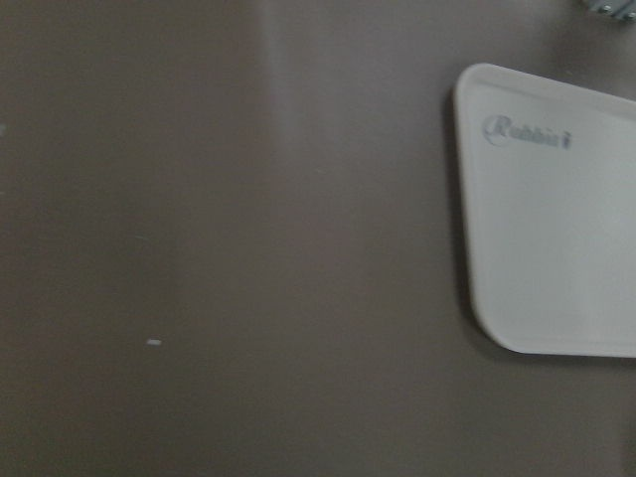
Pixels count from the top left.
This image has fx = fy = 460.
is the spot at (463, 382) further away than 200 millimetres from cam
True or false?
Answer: True
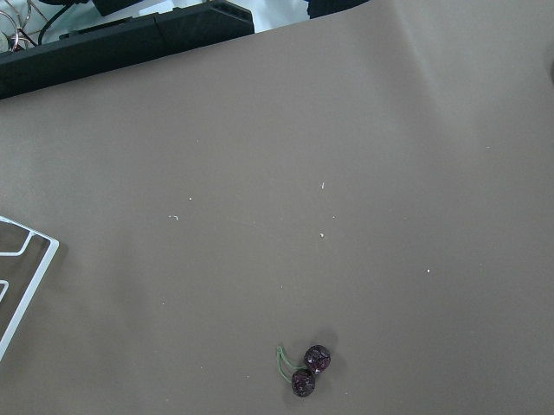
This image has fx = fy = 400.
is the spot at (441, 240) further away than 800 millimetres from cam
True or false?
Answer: False
